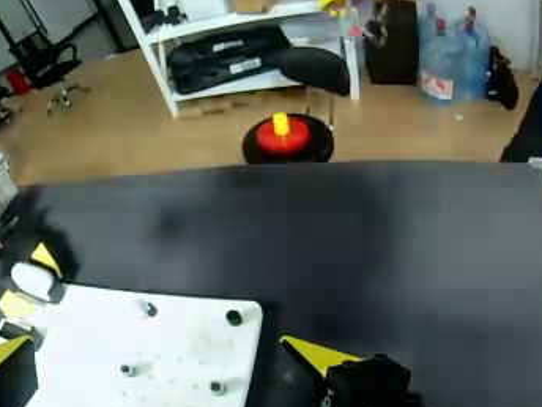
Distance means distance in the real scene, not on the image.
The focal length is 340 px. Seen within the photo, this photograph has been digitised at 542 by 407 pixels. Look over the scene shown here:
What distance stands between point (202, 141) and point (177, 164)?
0.213 metres

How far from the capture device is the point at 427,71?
65.37 inches

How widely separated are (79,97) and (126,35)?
3.587 ft

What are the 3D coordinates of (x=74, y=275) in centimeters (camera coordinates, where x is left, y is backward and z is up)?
(22.4, -33.2, -8.4)

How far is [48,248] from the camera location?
0.369 metres

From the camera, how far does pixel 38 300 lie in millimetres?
298

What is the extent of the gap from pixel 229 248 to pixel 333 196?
12.6 cm

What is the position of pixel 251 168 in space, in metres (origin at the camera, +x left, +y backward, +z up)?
(0.024, -0.416, 0.044)

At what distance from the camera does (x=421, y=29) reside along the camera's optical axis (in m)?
1.580

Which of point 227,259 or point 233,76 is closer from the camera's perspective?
point 227,259

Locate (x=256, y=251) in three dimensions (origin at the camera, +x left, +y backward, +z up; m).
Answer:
(0.014, -0.326, -0.047)

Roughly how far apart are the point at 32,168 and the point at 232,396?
2.514m

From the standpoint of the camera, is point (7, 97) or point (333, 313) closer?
point (333, 313)

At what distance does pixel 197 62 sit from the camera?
183.3cm

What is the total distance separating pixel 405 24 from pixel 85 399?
82.03 inches

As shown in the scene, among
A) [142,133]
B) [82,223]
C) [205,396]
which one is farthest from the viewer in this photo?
[142,133]

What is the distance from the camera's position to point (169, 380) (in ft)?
0.767

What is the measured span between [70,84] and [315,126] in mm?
3129

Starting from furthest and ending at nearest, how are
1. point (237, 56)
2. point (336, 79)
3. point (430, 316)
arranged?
point (237, 56), point (336, 79), point (430, 316)

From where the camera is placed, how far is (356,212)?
343 millimetres

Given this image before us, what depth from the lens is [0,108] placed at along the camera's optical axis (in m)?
2.942

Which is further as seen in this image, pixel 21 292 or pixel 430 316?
pixel 21 292

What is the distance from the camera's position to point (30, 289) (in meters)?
0.280
